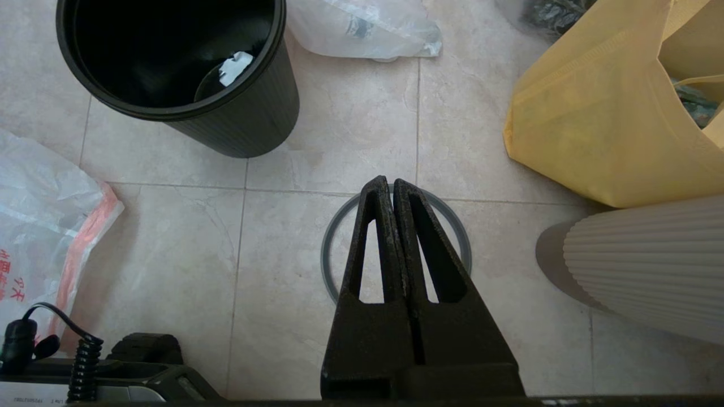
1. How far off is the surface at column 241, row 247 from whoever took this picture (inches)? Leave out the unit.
24.9
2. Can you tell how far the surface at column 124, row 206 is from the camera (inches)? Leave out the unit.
24.0
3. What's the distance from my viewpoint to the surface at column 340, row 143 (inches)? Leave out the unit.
25.9
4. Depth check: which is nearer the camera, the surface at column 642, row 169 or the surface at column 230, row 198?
surface at column 642, row 169
